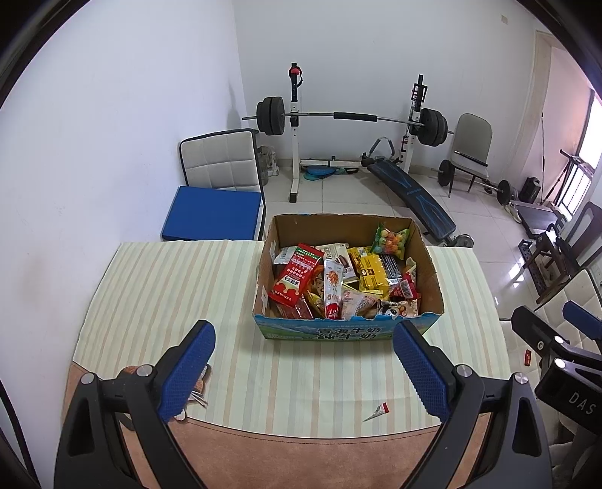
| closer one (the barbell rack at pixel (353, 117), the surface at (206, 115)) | the surface at (206, 115) |
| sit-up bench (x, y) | (412, 191) |
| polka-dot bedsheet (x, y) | not in the image |
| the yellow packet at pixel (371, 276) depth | 48 centimetres |
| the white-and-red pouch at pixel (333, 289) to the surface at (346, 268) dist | 8 centimetres |
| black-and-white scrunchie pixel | no black-and-white scrunchie visible |
